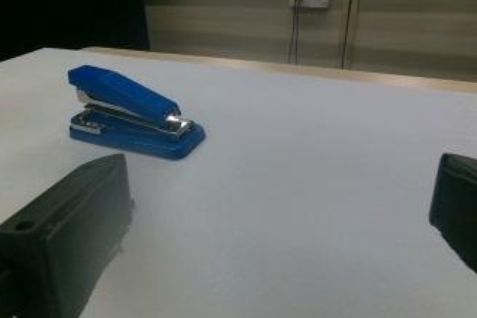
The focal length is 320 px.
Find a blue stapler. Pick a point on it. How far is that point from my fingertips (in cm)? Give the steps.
Where the fingertips would meet: at (275, 161), depth ≈ 11.2 cm
Blue stapler: at (129, 119), depth ≈ 28.8 cm
Ahead = object depth - fingertip depth = 28.8 - 11.2 = 17.6 cm
Right of the fingertips ≈ -11.9 cm
Down from the fingertips ≈ -2.8 cm
Distance = √(ahead² + right² + down²) = √(17.6² + (-11.9)² + (-2.8)²) = 21.4 cm
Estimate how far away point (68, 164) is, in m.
0.269
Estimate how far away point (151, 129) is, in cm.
27.9
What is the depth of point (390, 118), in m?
0.317
